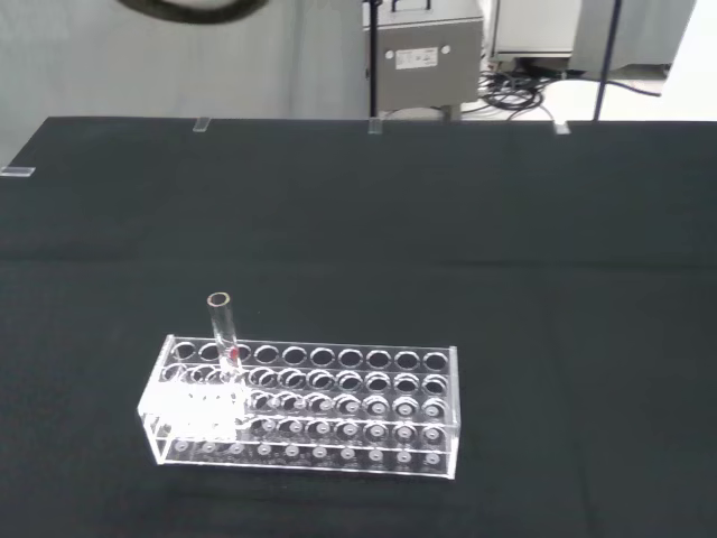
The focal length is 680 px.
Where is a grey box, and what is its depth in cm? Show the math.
Position in the image: (428, 53)
Opposite edges: (379, 56), (480, 58)
Apparent size = √((480 − 379)² + (58 − 56)²) = 101 px
True size ≈ 33.7 cm
Distance = focal length × true size / apparent size = 680 × 33.7 / 101 = 226.9 cm
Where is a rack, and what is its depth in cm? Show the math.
Position in the image: (304, 407)
Opposite edges: (149, 377), (458, 393)
Apparent size = √((458 − 149)² + (393 − 377)²) = 309 px
True size ≈ 25.3 cm
Distance = focal length × true size / apparent size = 680 × 25.3 / 309 = 55.7 cm
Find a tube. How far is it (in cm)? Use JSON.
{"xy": [224, 328], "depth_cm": 53.5}
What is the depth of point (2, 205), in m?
0.872
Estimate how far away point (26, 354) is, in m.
0.679
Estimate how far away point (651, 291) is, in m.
0.742
